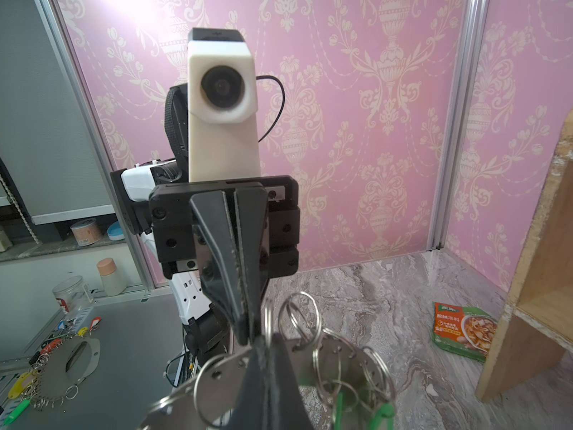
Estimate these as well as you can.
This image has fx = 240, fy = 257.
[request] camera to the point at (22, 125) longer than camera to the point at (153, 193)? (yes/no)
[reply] yes
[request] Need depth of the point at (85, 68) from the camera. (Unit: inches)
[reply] 22.1 inches
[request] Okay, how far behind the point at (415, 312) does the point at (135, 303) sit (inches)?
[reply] 4.0 inches
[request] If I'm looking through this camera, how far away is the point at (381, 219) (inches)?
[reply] 34.2 inches
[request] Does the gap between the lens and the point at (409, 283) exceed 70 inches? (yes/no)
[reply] no
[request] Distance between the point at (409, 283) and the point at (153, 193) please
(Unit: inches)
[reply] 30.2 inches
